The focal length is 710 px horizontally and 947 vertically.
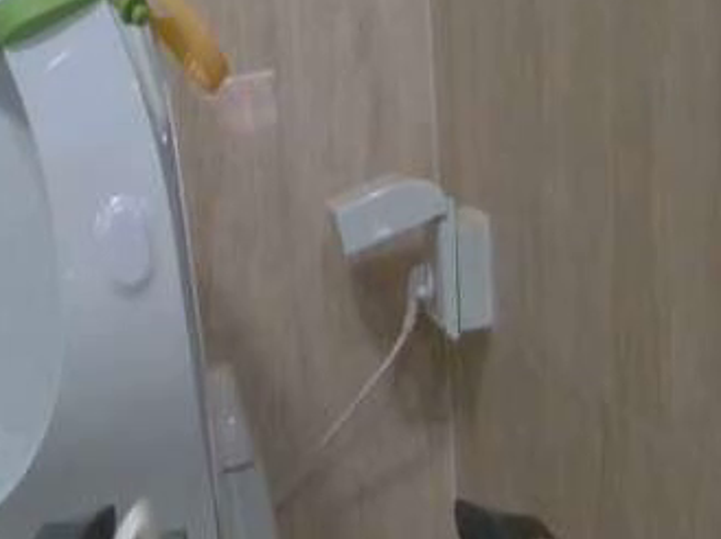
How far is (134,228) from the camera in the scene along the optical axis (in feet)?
1.445

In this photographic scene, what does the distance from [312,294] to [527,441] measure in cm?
28.2

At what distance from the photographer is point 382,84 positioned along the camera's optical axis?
0.851m

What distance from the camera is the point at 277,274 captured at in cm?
83.4

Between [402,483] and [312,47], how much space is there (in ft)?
1.322

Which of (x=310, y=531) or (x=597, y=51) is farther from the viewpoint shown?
(x=310, y=531)

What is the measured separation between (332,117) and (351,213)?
158 millimetres

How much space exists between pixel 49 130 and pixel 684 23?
1.334 ft

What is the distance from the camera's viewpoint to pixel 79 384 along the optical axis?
1.422ft

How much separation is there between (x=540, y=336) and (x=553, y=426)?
0.198 feet

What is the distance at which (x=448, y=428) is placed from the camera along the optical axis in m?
0.857

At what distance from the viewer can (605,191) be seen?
54.9 centimetres

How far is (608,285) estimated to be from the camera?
553 mm

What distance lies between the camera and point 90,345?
435 millimetres

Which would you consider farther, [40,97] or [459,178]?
[459,178]

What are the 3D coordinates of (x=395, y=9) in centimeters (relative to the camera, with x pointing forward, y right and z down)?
(85.1, 3.6, -22.9)

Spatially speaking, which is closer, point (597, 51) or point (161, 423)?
point (161, 423)

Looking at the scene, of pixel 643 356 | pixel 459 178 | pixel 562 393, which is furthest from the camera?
pixel 459 178

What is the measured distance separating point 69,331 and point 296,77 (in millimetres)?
459

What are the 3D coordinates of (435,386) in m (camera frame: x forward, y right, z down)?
(0.854, 0.084, 0.104)

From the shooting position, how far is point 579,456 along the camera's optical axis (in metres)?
0.603

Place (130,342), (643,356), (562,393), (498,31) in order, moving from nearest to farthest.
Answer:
(130,342) < (643,356) < (562,393) < (498,31)

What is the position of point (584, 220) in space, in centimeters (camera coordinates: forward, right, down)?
(58.0, 17.0, -2.9)
